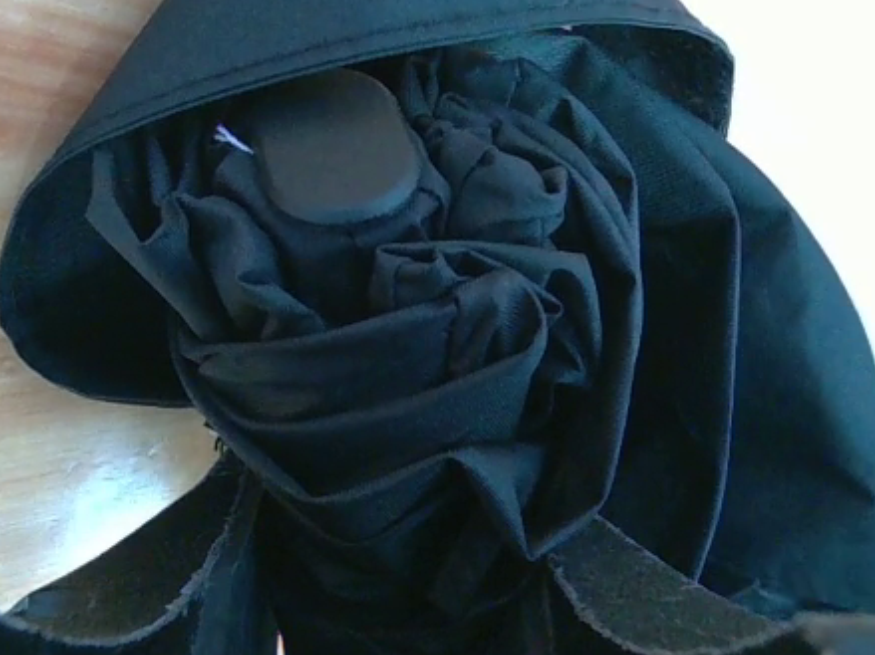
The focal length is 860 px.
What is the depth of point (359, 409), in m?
0.086
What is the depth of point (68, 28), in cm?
8.6
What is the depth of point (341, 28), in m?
0.084
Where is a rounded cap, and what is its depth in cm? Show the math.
Location: (335, 170)
Edge pixels: (259, 173), (407, 127)
Span in the image = √((407 - 259)² + (173 - 127)²) = 155 px
Actual span ≈ 1.6 cm
Depth = focal length · actual span / span in the image = 860 · 1.6 / 155 = 8.9 cm
